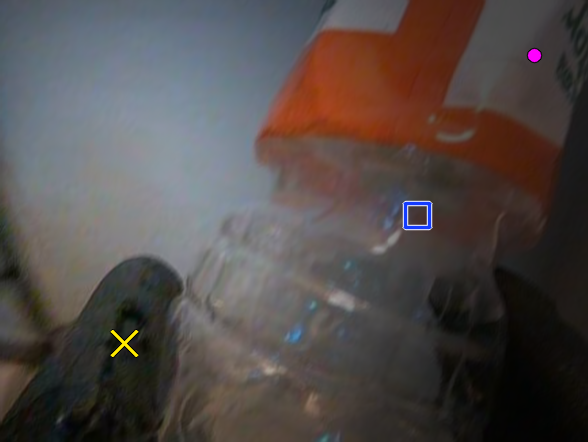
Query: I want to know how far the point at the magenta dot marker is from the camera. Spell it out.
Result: Seventy-three millimetres.
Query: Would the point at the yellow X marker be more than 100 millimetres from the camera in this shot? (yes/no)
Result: No.
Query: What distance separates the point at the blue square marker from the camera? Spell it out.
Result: Seventy-one millimetres.
